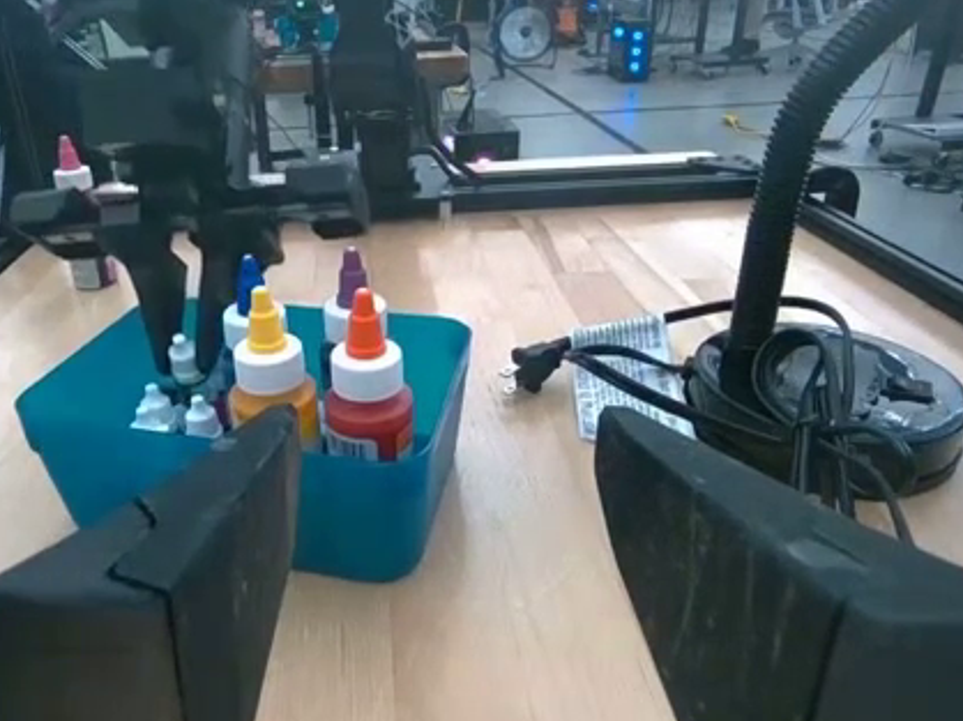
> Do you know how wide the red-capped bottle at (x=367, y=404) is?
2.6cm
> Okay, and how long is the red-capped bottle at (x=367, y=404)?
6.1cm
> What's the z-distance of the cap at (x=270, y=351) from the camera?
28.4cm
